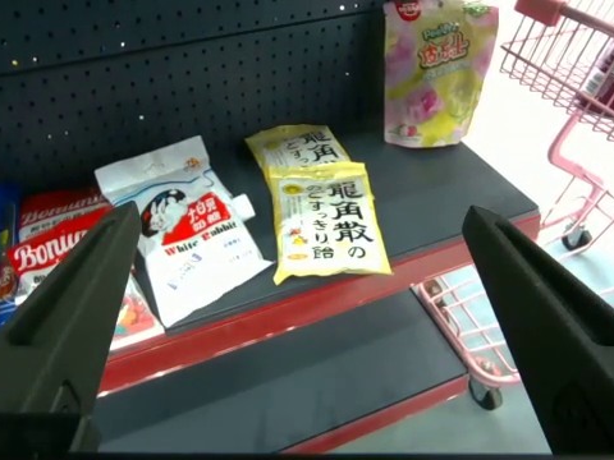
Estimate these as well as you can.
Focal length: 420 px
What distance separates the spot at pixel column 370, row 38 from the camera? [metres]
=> 0.62 metres
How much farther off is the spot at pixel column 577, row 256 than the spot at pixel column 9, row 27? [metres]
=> 0.83 metres
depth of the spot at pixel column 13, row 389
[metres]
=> 0.06 metres
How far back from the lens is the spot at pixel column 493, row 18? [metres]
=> 0.59 metres
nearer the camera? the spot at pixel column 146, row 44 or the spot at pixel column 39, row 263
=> the spot at pixel column 39, row 263
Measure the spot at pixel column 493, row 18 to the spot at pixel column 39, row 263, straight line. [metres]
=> 0.65 metres
